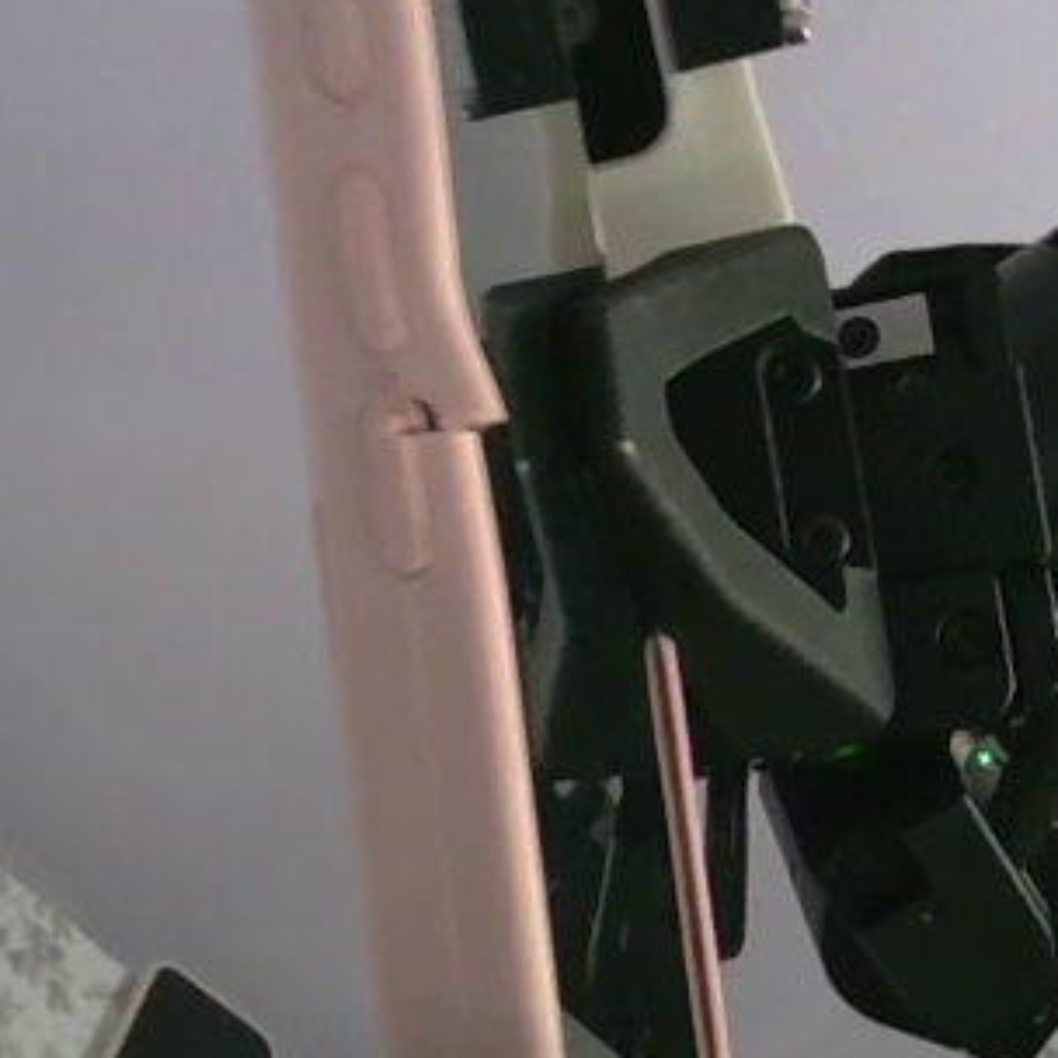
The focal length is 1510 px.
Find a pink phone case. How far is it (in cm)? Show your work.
Location: (401, 391)
Edges: (340, 687), (513, 665)
Apparent size = √((513 − 340)² + (687 − 665)²) = 174 px
Real size ≈ 1.1 cm
Depth = focal length × real size / apparent size = 1510 × 1.1 / 174 = 9.5 cm
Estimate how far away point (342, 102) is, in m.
0.098
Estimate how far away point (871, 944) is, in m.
0.292
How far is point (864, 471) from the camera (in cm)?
21.2
